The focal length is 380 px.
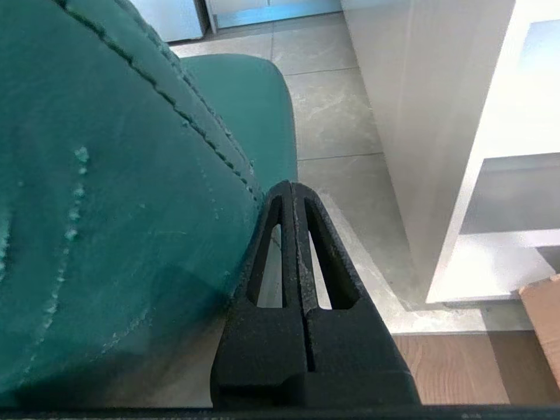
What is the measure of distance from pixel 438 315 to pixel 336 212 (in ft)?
1.179

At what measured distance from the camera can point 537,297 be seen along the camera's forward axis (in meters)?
0.641

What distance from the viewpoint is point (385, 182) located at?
1117 mm

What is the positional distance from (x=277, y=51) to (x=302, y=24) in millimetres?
281

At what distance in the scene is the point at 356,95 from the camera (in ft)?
4.824

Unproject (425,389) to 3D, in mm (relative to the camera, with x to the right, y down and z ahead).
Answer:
(272, 336, 714)

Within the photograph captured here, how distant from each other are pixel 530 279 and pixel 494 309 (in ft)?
0.514

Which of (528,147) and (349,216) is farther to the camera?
(349,216)

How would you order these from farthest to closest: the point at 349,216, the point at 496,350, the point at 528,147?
the point at 349,216, the point at 496,350, the point at 528,147

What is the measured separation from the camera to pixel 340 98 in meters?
1.472

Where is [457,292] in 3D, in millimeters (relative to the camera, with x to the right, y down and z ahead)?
(324, 151, 702)

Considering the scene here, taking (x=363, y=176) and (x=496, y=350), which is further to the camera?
(x=363, y=176)

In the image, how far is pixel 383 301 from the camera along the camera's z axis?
852mm

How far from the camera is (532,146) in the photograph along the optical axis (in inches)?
16.85

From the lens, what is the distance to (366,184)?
1125mm

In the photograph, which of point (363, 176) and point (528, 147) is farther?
point (363, 176)

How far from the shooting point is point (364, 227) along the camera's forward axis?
101.1cm

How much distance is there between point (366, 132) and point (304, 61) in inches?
23.99

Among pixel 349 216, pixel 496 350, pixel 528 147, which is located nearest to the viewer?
pixel 528 147

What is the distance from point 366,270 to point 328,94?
2.743 ft

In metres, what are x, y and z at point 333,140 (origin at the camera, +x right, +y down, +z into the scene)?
(0.183, -0.236, 1.289)

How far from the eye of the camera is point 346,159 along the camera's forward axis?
1212mm
